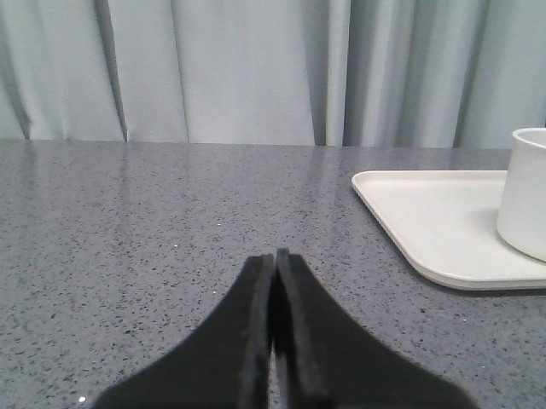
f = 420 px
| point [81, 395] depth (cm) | 19.3 |
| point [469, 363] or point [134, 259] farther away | point [134, 259] |
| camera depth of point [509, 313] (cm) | 26.0 |
